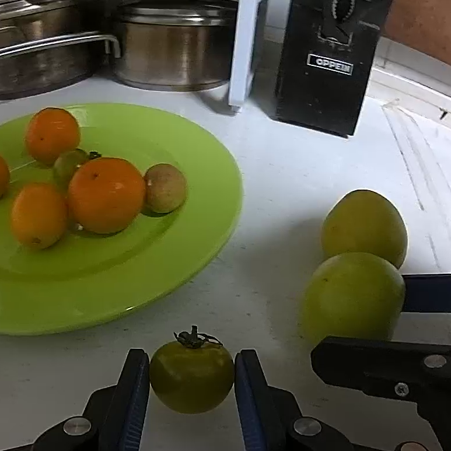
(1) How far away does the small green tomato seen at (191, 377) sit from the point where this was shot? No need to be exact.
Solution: 0.11 metres.
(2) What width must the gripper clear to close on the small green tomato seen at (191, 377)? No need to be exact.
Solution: 0.03 metres.
